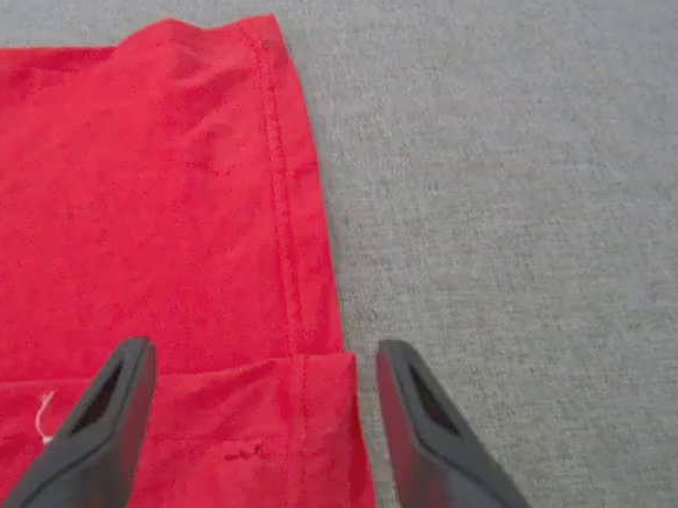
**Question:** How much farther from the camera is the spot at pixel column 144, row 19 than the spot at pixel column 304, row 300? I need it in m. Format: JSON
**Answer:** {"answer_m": 0.108}

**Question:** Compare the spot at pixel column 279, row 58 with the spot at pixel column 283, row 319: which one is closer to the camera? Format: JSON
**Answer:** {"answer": "spot at pixel column 283, row 319"}

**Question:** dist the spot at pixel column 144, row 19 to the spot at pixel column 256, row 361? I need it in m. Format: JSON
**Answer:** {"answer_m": 0.210}

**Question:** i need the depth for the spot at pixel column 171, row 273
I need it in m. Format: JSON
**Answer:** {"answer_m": 0.187}

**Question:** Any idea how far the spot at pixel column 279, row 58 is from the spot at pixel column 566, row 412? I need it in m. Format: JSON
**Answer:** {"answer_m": 0.182}

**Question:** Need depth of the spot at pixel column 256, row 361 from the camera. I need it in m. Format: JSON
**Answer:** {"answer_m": 0.166}

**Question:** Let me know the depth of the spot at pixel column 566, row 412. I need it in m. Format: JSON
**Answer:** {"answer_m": 0.174}

